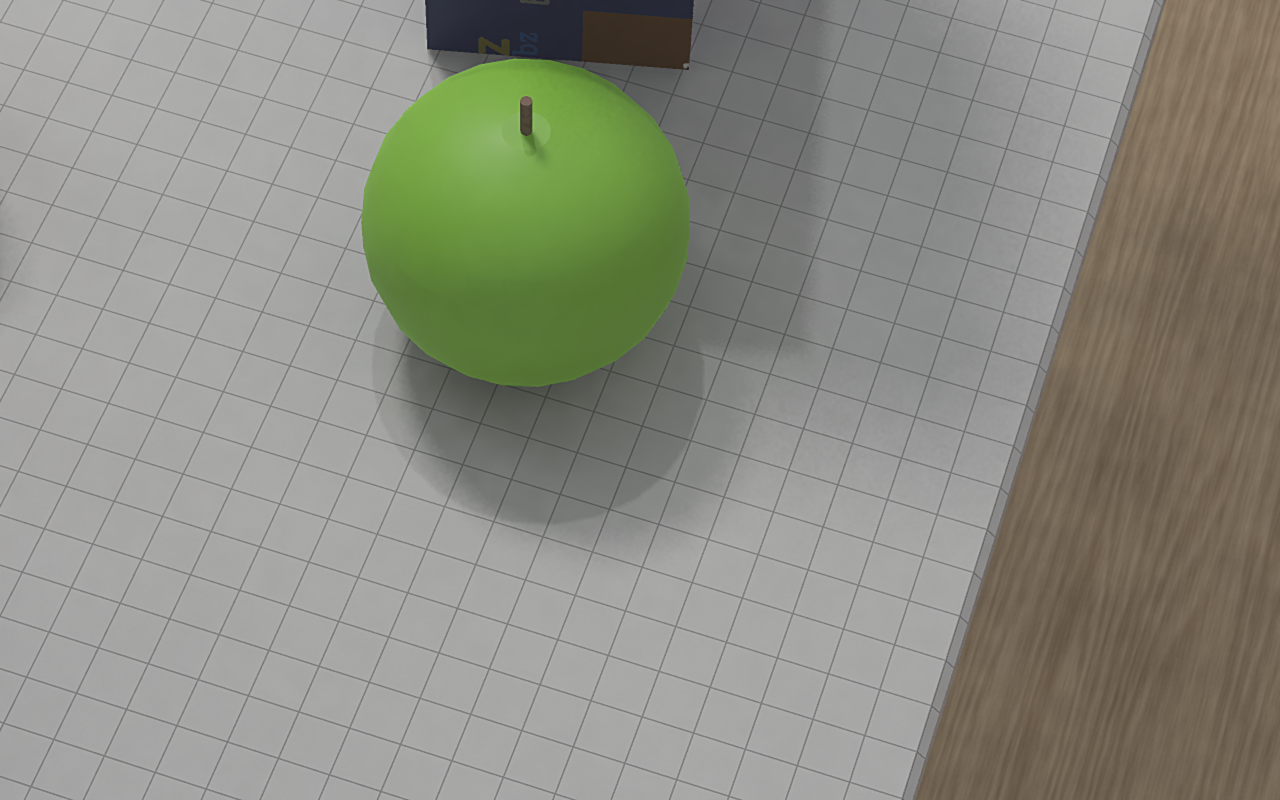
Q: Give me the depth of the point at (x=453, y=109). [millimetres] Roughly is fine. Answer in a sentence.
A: I'd say 646 millimeters.
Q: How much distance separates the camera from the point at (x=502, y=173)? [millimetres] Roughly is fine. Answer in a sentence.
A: Its depth is about 635 millimeters.
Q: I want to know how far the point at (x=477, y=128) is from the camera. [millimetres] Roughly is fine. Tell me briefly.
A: 640 millimeters from the camera.
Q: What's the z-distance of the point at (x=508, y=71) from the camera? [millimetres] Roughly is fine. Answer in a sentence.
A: It's about 653 millimeters away.
